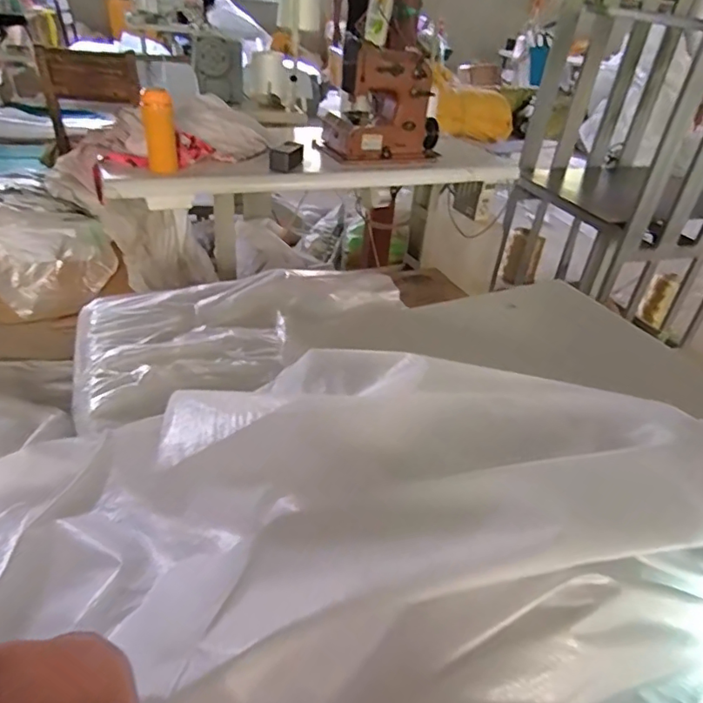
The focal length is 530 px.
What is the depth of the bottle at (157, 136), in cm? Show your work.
Edge pixels: (153, 88), (164, 175)
True span: about 18.9 cm
Span in pixels = sqrt((164 - 153)^2 + (175 - 88)^2) = 88 px
Distance = focal length * true span / span in pixels = 530 * 18.9 / 88 = 113.8 cm
